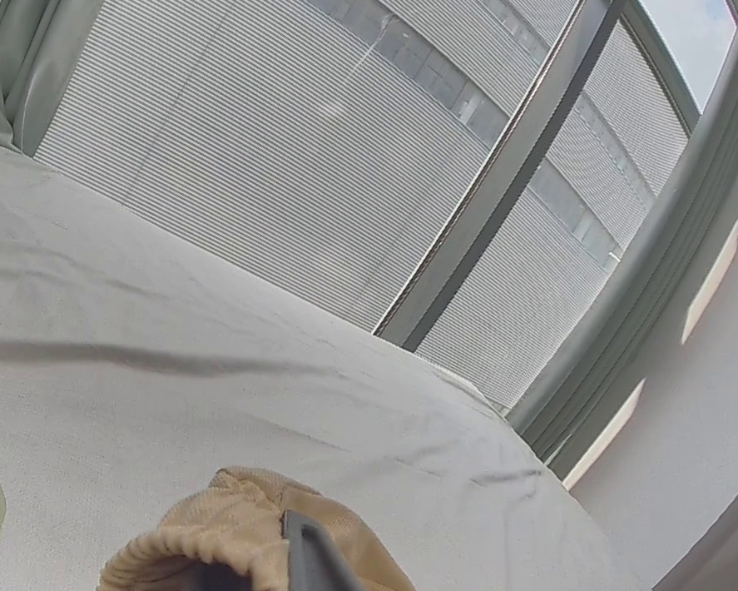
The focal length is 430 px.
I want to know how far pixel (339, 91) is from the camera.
121.5 centimetres

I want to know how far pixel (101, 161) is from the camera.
98.7 centimetres

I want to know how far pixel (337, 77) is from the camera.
119.6 centimetres

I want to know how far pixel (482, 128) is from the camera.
147.8 centimetres

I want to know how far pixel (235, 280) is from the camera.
99.7 centimetres

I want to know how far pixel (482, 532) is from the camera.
63.8 centimetres

